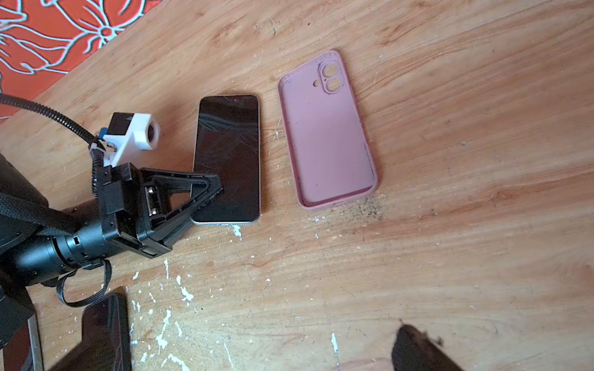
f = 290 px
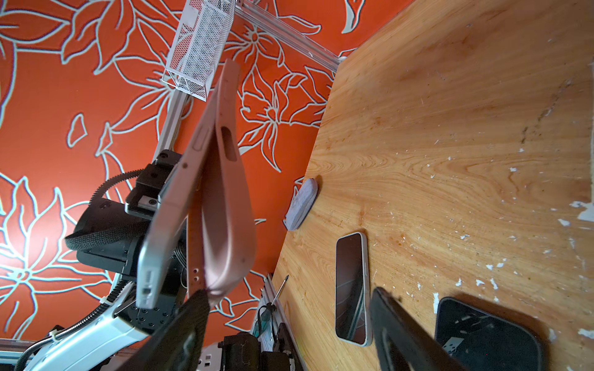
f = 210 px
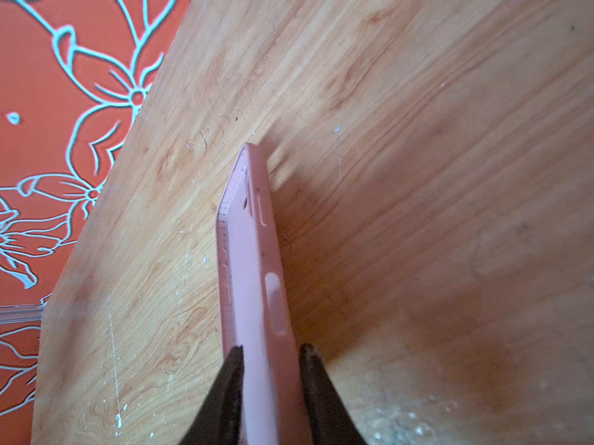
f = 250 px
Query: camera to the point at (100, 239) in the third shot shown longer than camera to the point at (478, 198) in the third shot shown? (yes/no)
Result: Yes
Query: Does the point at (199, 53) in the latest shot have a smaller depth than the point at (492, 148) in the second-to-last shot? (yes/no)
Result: No
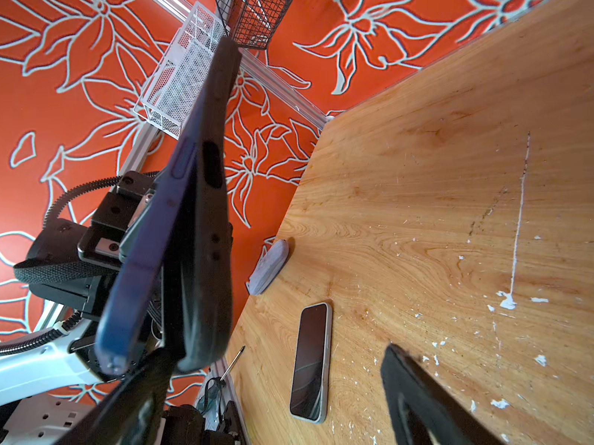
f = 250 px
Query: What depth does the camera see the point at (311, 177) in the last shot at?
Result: 711 millimeters
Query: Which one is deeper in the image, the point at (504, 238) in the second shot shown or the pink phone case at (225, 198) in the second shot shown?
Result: The point at (504, 238) in the second shot shown
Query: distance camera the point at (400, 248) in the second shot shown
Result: 288 millimeters
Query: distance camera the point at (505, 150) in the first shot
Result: 243 millimeters
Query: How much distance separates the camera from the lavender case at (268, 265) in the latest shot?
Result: 612 millimeters
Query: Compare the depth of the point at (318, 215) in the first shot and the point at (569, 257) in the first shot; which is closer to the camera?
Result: The point at (569, 257) in the first shot
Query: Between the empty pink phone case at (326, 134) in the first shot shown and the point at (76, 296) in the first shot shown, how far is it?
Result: 401 millimeters
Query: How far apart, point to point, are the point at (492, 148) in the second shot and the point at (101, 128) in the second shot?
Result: 802 millimeters
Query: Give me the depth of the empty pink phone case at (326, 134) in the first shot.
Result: 295 millimeters
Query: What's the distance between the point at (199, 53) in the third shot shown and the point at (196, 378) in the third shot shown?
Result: 299 millimeters
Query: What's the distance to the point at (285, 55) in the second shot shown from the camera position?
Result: 698 millimeters
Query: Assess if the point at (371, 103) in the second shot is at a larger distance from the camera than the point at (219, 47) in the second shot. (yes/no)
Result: No
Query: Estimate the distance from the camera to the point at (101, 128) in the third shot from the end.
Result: 557 millimeters
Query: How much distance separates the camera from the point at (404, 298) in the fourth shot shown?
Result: 321 millimeters
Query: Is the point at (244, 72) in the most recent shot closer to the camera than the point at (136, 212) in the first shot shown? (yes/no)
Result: No
